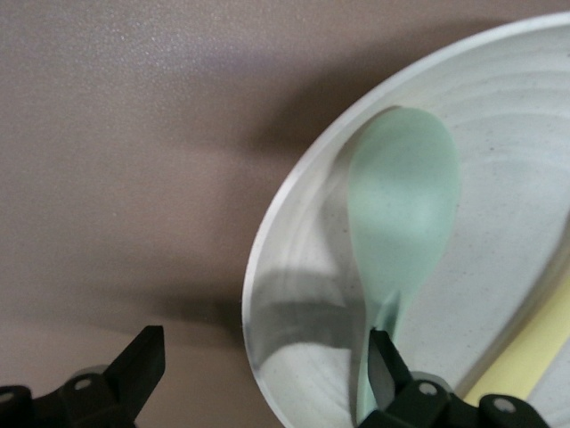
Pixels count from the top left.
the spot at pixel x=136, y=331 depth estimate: 16.0 cm
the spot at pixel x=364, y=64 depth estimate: 12.0 cm
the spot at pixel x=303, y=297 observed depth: 14.8 cm
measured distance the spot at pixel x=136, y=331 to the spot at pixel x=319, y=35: 14.7 cm
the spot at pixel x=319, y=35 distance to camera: 11.7 cm
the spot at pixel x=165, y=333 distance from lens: 16.0 cm
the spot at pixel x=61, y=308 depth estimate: 15.6 cm
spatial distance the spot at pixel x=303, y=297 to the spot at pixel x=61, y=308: 11.0 cm
